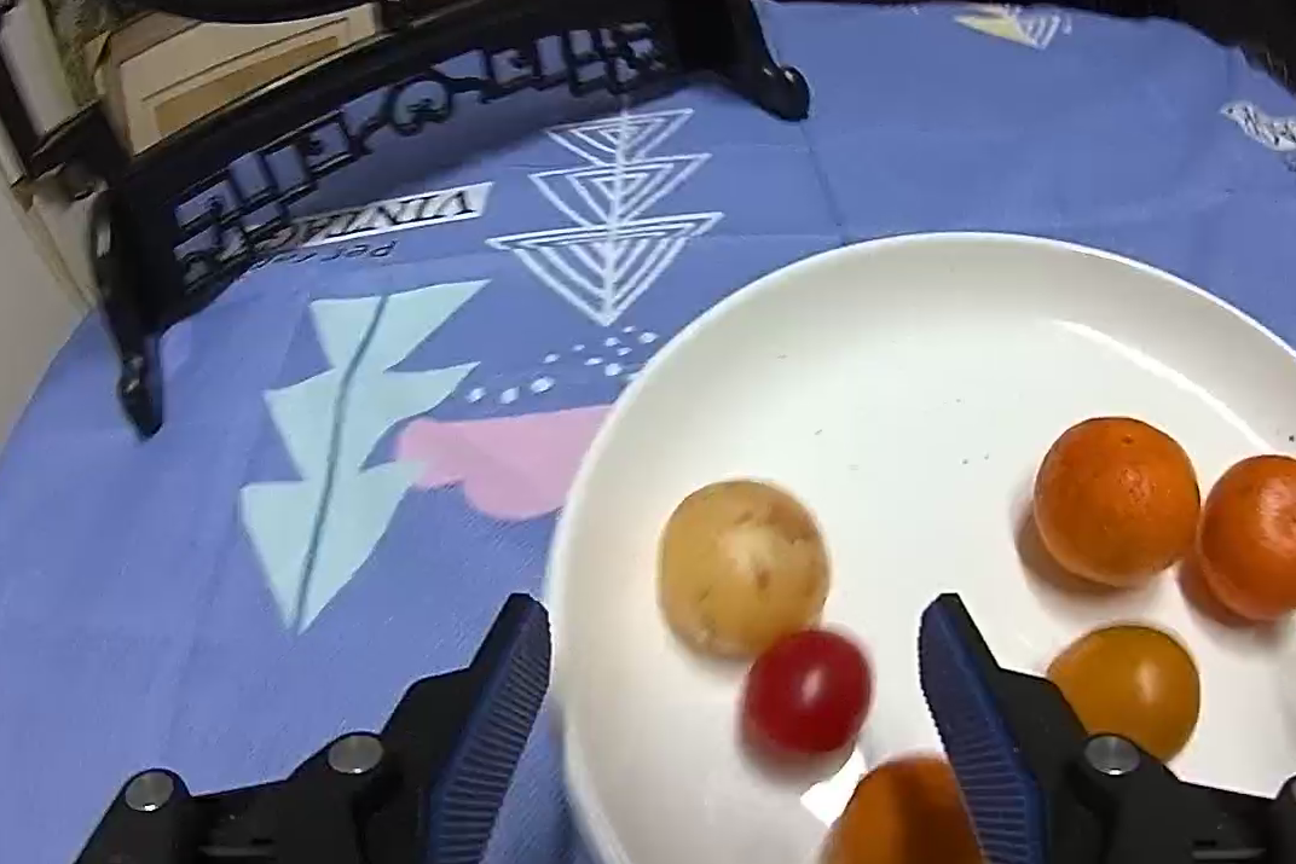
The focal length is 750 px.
Would a 20mm gap between the fingers be wide enough for the pale yellow-brown round fruit at pixel (742, 564)?
No
would the white plate at pixel (936, 332) travel farther from the camera or closer to it on its way to the pale yellow-brown round fruit at pixel (742, 564)?
Closer
Would moving the white plate at pixel (936, 332) left or right bring it to the horizontal centre of the image?
Left
The white plate at pixel (936, 332) remains still. In the picture, must the red cherry tomato at pixel (805, 691) travel down or up to get to it?
Up
If the white plate at pixel (936, 332) is the reference, is the red cherry tomato at pixel (805, 691) closer to the camera or farther away?
Closer
